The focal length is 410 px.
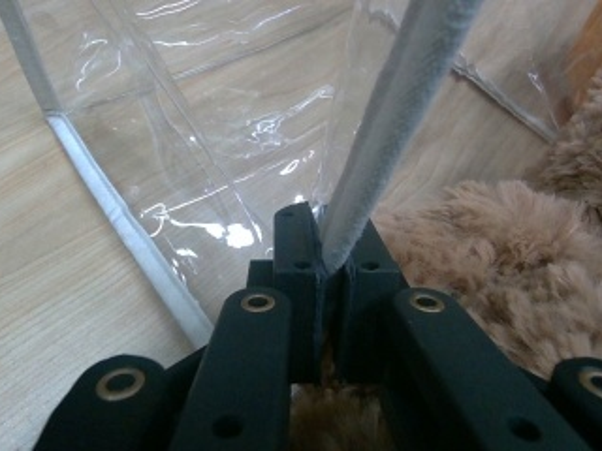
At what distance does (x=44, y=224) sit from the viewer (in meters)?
0.192

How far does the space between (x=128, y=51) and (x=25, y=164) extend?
10.7 cm

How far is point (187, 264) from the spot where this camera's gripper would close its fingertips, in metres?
0.096

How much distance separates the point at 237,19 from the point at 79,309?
23.4 centimetres

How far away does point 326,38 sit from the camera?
299mm

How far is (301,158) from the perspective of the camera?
0.768 feet

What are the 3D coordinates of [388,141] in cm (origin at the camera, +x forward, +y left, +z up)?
(6.5, -1.4, 1.3)

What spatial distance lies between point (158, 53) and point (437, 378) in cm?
27.7

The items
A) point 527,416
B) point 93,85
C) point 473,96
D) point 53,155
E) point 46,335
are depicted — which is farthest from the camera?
point 473,96

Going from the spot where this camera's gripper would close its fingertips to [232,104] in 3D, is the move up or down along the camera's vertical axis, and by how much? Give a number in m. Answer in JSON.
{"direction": "up", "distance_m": 0.083}

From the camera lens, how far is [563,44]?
333 millimetres

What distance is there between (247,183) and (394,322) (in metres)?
0.158

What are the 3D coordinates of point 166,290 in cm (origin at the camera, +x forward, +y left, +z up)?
(18.2, 6.1, -2.9)

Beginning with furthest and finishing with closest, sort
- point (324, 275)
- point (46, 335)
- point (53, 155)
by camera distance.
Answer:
point (53, 155)
point (46, 335)
point (324, 275)

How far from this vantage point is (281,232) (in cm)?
9.8

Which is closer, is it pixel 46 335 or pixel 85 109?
pixel 46 335

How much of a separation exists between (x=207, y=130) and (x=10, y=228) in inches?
4.47

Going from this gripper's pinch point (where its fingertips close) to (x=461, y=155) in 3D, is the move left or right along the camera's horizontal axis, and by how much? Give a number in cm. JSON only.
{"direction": "right", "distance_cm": 9.2}

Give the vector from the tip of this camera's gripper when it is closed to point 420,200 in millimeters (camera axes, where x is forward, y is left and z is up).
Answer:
(113, -61, 21)

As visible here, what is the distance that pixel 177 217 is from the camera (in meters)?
0.204

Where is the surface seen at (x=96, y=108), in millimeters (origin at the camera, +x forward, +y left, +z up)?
(236, 121, 70)

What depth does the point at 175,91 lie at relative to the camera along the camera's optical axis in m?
0.252

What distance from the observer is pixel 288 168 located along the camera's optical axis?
229mm

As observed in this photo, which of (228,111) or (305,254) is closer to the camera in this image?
(305,254)

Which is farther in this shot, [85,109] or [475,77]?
[475,77]

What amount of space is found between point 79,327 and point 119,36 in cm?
20.6

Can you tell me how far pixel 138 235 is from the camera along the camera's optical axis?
0.195 metres
